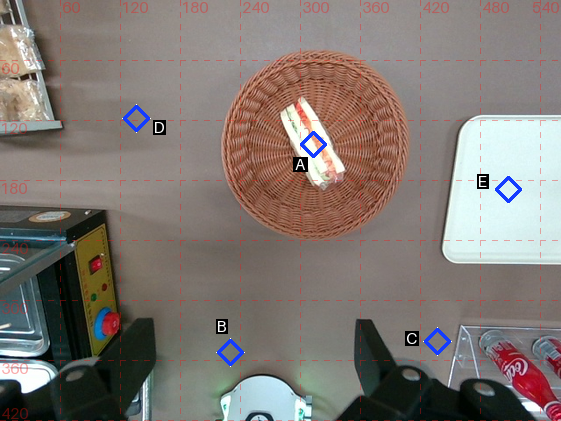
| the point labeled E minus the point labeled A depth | 106 mm |
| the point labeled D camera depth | 583 mm |
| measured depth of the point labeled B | 722 mm |
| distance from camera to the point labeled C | 694 mm |
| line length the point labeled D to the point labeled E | 660 mm |
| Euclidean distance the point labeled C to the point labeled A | 499 mm |
